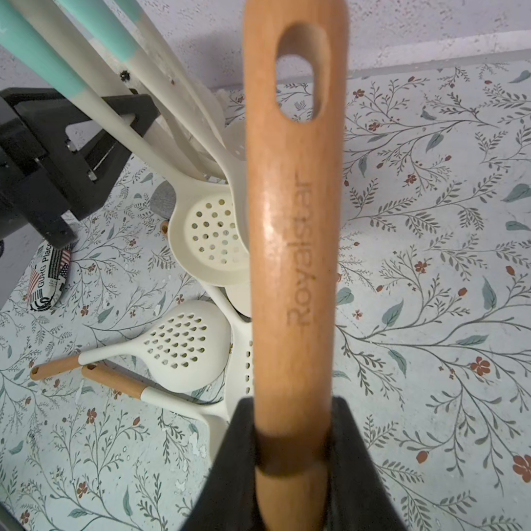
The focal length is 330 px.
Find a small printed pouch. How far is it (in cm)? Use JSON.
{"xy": [50, 270], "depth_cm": 57.6}
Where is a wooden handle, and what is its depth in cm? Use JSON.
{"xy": [293, 199], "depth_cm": 6.3}
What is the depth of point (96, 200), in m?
0.22
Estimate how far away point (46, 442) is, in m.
0.46
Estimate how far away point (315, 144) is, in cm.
6.2
